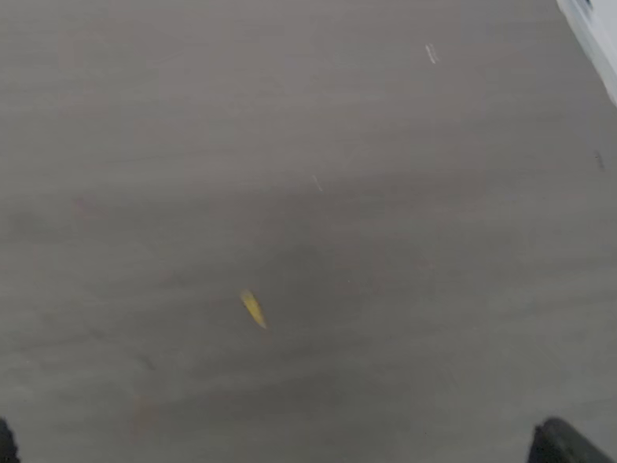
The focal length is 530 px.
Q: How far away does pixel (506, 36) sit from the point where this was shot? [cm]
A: 30.1 cm, roughly.
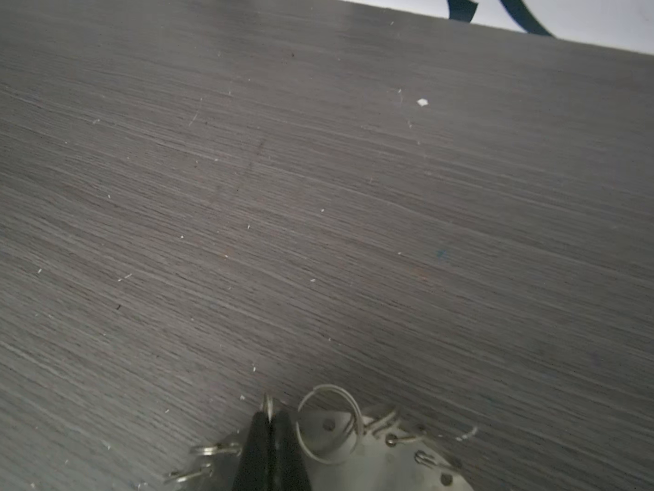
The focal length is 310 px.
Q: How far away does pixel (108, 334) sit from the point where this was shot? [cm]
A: 15.9 cm, roughly.
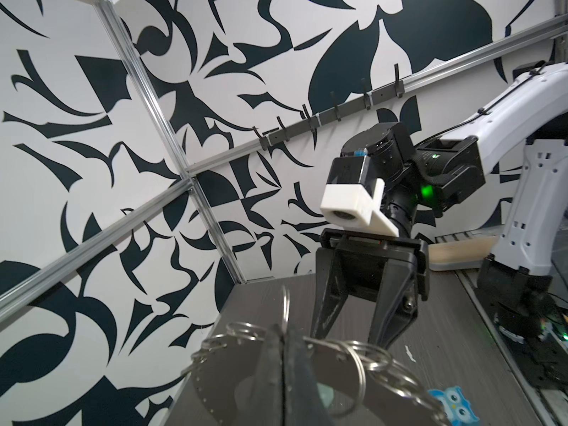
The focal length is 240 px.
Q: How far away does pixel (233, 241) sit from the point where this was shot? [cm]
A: 94.0 cm, roughly.
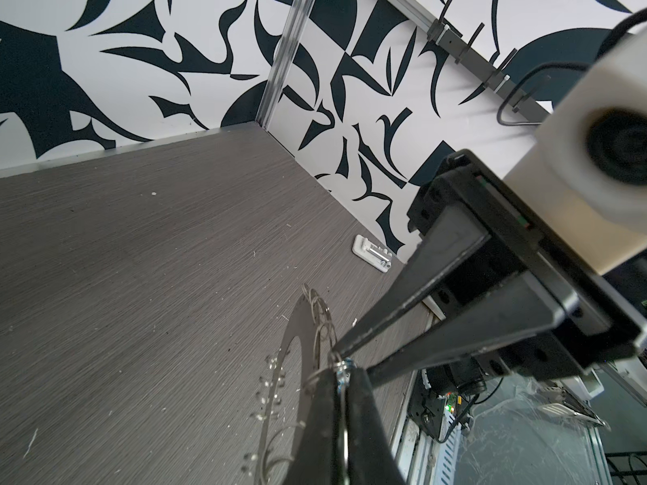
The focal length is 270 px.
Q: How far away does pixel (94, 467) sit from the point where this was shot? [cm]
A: 31.2 cm, roughly.
